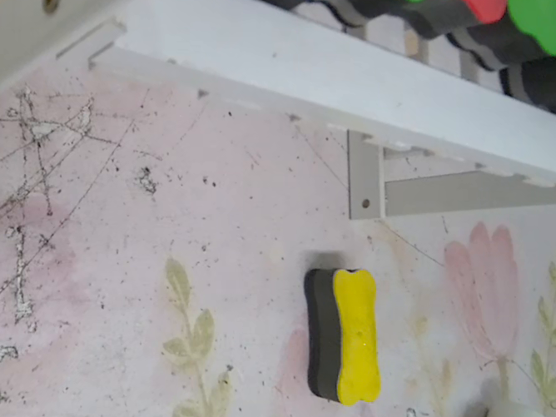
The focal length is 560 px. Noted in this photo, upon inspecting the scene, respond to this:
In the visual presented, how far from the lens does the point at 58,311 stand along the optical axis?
23.9cm

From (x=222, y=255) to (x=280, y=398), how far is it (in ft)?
0.278

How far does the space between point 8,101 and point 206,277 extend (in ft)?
0.446

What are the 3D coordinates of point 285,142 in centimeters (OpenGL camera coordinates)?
(0.1, 3.7, -36.2)

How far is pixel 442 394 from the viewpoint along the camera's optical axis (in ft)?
1.501

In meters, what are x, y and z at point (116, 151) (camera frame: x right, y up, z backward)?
(-0.078, 0.026, -0.270)

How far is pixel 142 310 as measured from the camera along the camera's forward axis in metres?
0.274

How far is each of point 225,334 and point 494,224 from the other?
0.975ft

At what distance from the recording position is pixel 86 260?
0.826 feet

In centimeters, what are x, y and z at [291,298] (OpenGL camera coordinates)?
(0.4, -4.9, -35.4)

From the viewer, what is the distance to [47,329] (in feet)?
0.767

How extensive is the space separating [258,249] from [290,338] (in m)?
0.053

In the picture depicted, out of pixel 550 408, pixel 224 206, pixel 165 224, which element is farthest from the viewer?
pixel 550 408

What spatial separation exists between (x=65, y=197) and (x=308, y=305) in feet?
0.560

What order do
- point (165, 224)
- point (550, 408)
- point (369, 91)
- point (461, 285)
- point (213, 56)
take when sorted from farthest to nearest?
point (550, 408) → point (461, 285) → point (165, 224) → point (369, 91) → point (213, 56)

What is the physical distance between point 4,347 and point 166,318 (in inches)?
3.43

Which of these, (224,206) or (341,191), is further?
(341,191)

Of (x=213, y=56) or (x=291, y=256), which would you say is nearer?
(x=213, y=56)

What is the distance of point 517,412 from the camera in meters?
0.477

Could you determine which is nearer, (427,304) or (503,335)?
(427,304)

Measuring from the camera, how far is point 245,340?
32.3 cm

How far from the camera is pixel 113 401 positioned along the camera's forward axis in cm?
25.7

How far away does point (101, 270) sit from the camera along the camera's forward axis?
25.8 cm
